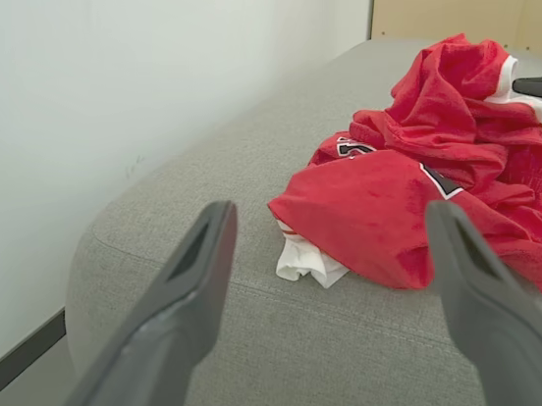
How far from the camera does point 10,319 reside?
79.0 centimetres

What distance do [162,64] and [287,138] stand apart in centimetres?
40.8

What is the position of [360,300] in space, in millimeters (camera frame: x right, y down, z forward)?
(75, 80, 397)

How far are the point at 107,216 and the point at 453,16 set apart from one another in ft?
5.19

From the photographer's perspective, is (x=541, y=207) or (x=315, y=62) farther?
(x=315, y=62)

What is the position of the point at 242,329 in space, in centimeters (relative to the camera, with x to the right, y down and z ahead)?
(-2.2, 10.7, 42.9)

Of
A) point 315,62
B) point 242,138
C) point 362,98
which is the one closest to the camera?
point 242,138

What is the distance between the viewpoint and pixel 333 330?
0.40 meters

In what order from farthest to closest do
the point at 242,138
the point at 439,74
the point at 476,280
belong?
the point at 242,138
the point at 439,74
the point at 476,280

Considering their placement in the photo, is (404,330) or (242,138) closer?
(404,330)

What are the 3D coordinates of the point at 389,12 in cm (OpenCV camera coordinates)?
(45.9, -74.2, 176.5)

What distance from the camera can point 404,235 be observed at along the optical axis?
35.6cm

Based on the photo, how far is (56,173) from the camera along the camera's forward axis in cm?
78.4

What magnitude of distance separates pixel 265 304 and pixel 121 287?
0.485ft

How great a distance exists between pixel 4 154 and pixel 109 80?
0.670ft

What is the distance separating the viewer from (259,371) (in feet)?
1.41

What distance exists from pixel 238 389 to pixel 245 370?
2.4cm

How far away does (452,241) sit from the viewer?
8.6 cm

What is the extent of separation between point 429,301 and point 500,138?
149mm

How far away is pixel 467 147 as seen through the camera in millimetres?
370

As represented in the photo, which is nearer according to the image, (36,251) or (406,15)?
(36,251)

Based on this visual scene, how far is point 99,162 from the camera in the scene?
0.85m

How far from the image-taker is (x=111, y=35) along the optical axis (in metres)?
0.79
